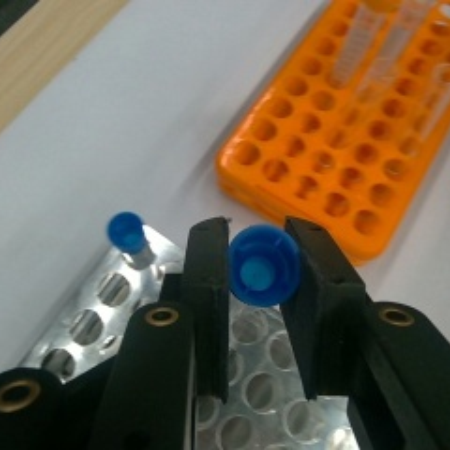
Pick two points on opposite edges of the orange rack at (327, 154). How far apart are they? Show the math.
Real size ≈ 12.3 cm
Edges: (286, 63), (439, 145)
Size in pixels = √((439 - 286)² + (145 - 63)²) = 174 px
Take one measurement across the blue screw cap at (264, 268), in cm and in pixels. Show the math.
Real size ≈ 1.8 cm
Edges: (264, 225), (264, 306)
Size in pixels = 306 - 225 = 81 px
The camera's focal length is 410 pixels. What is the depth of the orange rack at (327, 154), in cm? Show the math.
Depth = focal length × real size / size in pixels = 410 × 12.3 / 174 = 29.0 cm
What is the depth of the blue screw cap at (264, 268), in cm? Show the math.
Depth = focal length × real size / size in pixels = 410 × 1.8 / 81 = 9.1 cm
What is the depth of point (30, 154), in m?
0.330
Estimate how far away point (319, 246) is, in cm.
9.2
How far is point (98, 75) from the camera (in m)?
0.358
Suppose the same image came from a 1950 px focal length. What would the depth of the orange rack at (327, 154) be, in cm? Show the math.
Depth = focal length × real size / size in pixels = 1950 × 12.3 / 174 = 137.8 cm
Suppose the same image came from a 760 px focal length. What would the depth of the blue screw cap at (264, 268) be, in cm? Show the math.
Depth = focal length × real size / size in pixels = 760 × 1.8 / 81 = 16.9 cm
